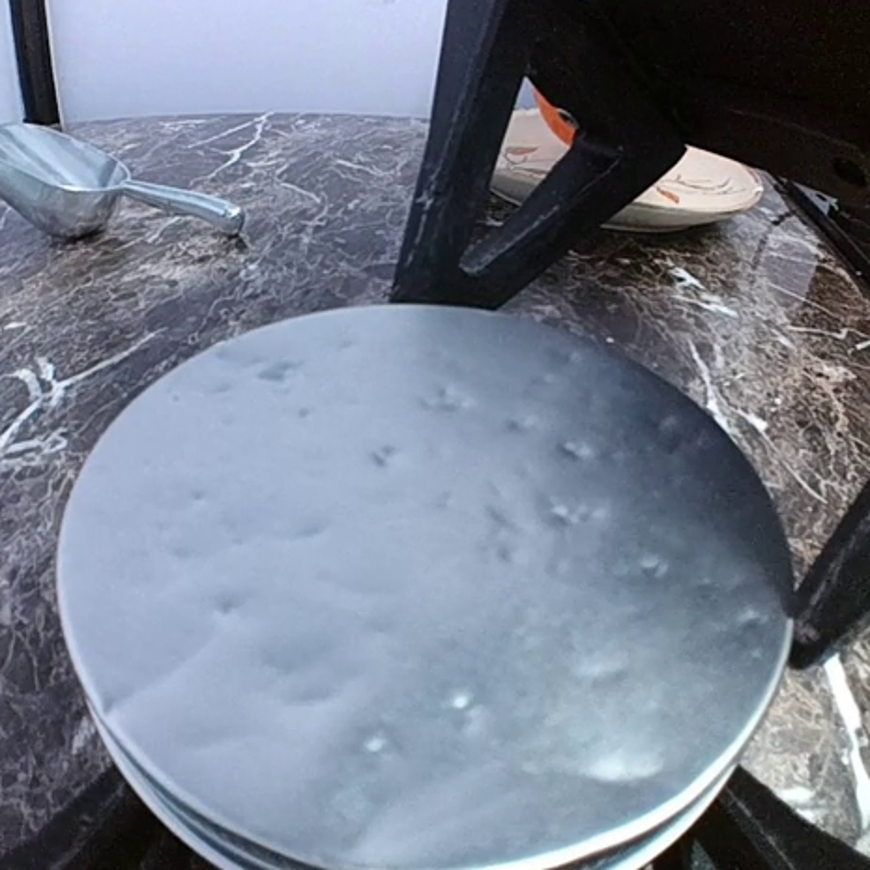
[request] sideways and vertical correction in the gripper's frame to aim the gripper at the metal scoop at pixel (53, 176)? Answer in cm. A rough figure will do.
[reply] Move the gripper 18 cm left and 9 cm up.
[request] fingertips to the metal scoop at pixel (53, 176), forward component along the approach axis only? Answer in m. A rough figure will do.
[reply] 0.24 m in the pointing direction.
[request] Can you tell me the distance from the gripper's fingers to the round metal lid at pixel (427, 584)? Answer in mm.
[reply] Estimated at 52 mm.
